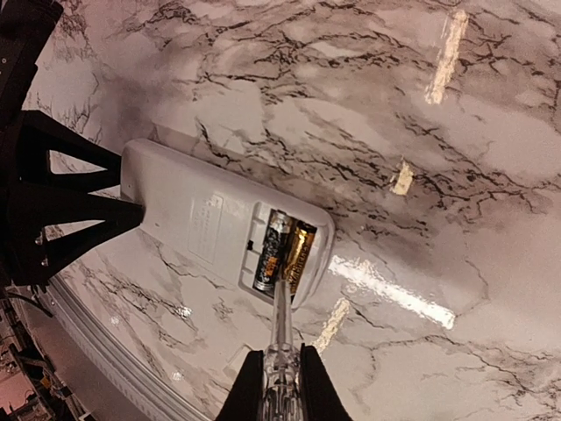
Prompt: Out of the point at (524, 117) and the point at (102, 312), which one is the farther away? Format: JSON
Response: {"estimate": "point at (102, 312)"}

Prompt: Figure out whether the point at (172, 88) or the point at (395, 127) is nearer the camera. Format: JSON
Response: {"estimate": "point at (395, 127)"}

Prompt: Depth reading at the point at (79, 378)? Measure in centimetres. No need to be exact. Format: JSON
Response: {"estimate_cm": 45}

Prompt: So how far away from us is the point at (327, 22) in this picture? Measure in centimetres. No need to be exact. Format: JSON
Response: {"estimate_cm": 11}

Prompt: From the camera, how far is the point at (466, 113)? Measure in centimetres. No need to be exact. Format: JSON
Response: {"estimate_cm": 10}

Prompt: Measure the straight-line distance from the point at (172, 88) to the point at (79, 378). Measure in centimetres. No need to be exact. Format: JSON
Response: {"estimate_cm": 60}

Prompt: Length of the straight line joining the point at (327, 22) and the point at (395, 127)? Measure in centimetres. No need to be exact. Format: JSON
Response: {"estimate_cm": 5}

